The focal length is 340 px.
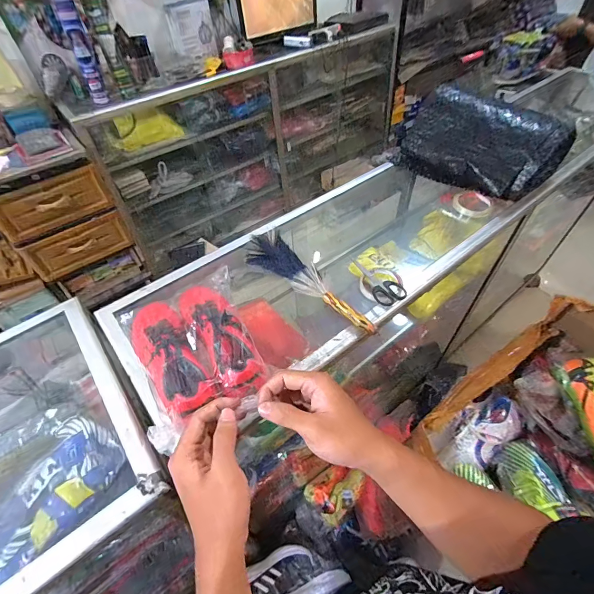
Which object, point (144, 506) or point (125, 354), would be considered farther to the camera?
point (125, 354)

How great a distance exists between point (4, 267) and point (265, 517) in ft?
4.906

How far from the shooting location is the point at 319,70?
1.964 metres

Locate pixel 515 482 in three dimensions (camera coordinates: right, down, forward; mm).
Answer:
(460, 391, 719)

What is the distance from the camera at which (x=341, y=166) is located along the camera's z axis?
2.262 meters

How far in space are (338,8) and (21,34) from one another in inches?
69.21

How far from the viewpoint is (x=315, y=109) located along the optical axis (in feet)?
6.930

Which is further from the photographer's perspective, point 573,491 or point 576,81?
point 576,81

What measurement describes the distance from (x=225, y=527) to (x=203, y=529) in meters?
0.025

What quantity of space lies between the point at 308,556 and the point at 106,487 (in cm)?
76.2

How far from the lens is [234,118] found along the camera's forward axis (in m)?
1.803

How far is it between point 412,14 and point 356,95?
1.671 feet

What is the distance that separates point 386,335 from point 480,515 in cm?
70.9

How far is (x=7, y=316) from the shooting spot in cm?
145.1

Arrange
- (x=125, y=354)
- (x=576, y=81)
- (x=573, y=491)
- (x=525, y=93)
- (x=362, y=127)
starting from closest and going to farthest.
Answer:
(x=125, y=354) < (x=573, y=491) < (x=576, y=81) < (x=525, y=93) < (x=362, y=127)

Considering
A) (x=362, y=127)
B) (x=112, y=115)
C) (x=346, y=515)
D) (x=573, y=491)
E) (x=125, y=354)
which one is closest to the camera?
(x=125, y=354)

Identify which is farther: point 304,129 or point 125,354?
point 304,129

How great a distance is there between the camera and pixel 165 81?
1.545 m

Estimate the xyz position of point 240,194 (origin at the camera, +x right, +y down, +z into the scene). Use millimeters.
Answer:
(-342, -616, 2053)

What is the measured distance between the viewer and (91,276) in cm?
168.4

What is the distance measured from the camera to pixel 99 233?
5.021 feet

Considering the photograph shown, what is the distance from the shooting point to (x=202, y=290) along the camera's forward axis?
61.3 centimetres

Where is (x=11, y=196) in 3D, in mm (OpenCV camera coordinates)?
(-1058, -374, 1264)
